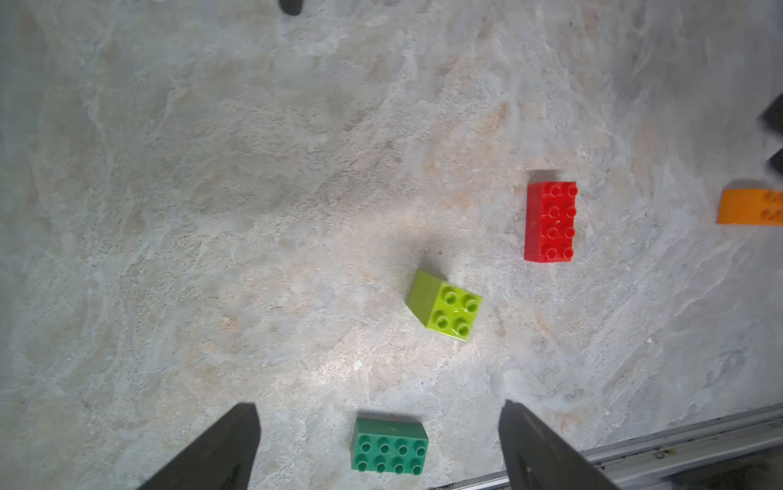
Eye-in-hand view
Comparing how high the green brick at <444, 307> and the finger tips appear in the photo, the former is higher.
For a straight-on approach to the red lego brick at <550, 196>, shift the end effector 0.14 meters to the right and 0.03 meters up.
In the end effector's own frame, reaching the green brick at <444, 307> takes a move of 0.04 meters to the right, 0.02 meters down and 0.08 meters forward.
